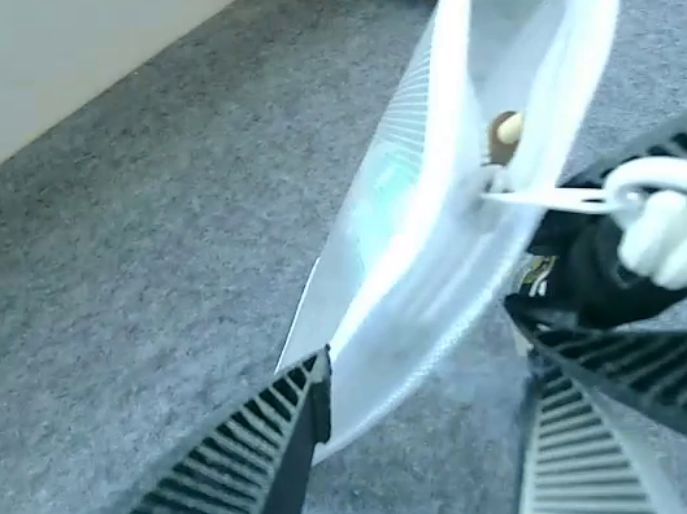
Distance of the spot at (57, 356) from the lens? No need to be exact. Reply in plain English.
Answer: The spot at (57, 356) has a depth from the camera of 13 in.
Order the spot at (598, 473) and the spot at (134, 171) by distance to the camera: which is closest? Reply in plain English.
Answer: Looking at the spot at (598, 473) and the spot at (134, 171), what sits nearer the lens is the spot at (598, 473).
camera to the spot at (153, 271) longer than camera to the spot at (547, 352)? True or false?
Answer: true
The spot at (170, 168) — depth? No need to be exact. Reply in plain English.
Answer: From where the picture was taken, the spot at (170, 168) is about 16 in away.
How far away from the viewer does the spot at (247, 182) sit? No need to be exact. Reply in plain English.
Answer: The camera sees the spot at (247, 182) at a depth of 16 in.
